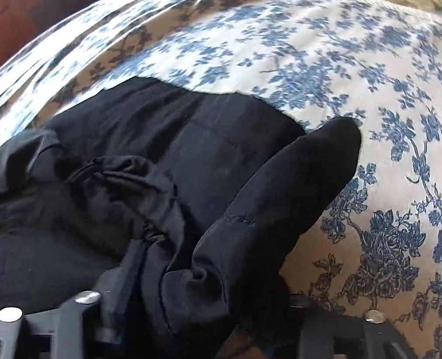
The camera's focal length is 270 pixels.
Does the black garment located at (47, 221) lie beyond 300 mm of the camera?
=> No.
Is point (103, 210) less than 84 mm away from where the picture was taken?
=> No.
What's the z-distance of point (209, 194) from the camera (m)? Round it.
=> 0.15 m.
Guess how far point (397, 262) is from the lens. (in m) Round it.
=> 0.14 m.
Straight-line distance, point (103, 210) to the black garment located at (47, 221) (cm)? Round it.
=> 5 cm.
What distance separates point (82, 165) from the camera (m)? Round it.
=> 0.19 m.
